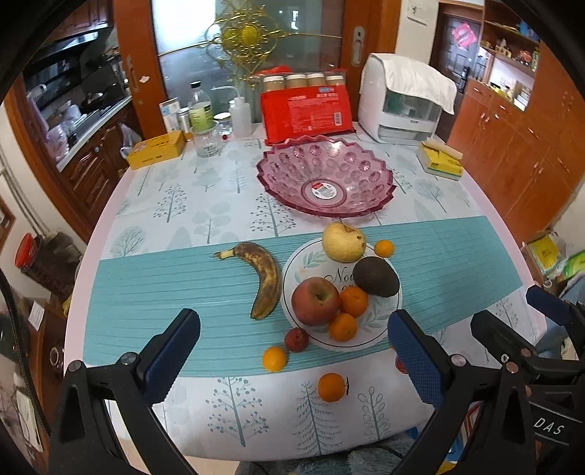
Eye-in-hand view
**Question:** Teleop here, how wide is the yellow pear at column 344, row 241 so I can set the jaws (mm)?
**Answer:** Looks like 73 mm.

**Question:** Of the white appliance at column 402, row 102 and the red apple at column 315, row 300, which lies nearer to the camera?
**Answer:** The red apple sits closer.

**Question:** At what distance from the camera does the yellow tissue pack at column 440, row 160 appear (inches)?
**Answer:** The camera is 20.1 in from the yellow tissue pack at column 440, row 160.

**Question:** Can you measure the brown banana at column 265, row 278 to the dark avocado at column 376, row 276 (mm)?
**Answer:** 164 mm

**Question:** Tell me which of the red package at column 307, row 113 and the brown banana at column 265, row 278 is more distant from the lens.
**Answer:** The red package is the more distant one.

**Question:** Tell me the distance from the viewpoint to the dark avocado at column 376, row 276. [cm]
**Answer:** Depth: 31.6 cm.

